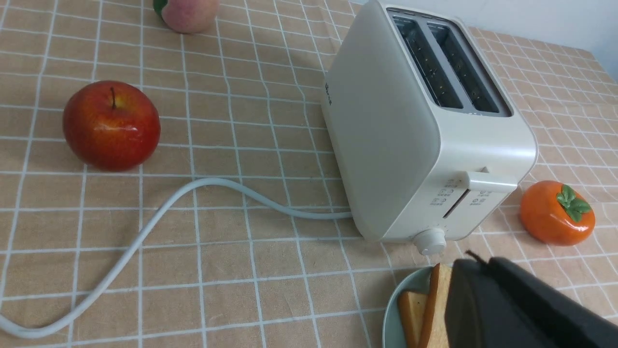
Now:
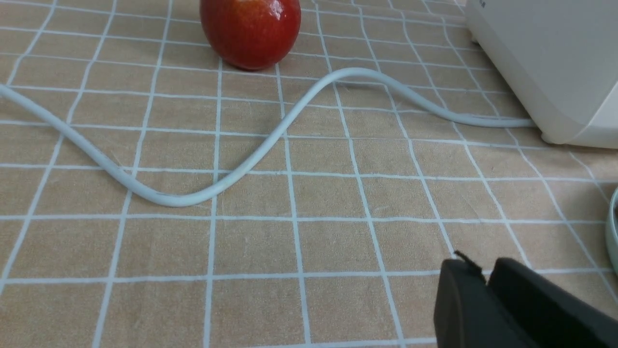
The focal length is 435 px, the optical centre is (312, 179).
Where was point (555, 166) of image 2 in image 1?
[364, 256]
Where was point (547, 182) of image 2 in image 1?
[353, 275]
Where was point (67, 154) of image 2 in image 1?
out of view
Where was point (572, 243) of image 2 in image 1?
[359, 331]
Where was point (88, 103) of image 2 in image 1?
out of view
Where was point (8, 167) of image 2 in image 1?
out of view
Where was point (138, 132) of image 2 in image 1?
[3, 257]
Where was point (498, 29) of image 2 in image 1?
[339, 132]
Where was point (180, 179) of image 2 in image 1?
[39, 307]
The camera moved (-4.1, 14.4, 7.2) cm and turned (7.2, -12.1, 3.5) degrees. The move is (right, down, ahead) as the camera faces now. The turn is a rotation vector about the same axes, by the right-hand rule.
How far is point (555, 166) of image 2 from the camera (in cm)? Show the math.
Match in image 1: (364, 256)
Lens distortion: small
With the camera's turn undone = (364, 256) rotated by (-7.2, 12.1, -3.5) degrees = (471, 313)
Parallax in y = 313 - 166 = 147 px
Pixels from centre = 313 - 179 = 134 px
Depth = (focal length * move down - pixels from centre * move ahead) / parallax = (435 * 14.4 - 134 * 7.2) / 147 = (6264 - 964.8) / 147 = 5299.2 / 147 = 36.0 cm
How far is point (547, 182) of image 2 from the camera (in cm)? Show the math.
Match in image 1: (353, 275)
Lens distortion: small
With the camera's turn undone = (353, 275) rotated by (-7.2, 12.1, -3.5) degrees = (461, 335)
Parallax in y = 335 - 182 = 153 px
Pixels from centre = 335 - 179 = 156 px
Depth = (focal length * move down - pixels from centre * move ahead) / parallax = (435 * 14.4 - 156 * 7.2) / 153 = (6264 - 1123.2) / 153 = 5140.8 / 153 = 33.6 cm
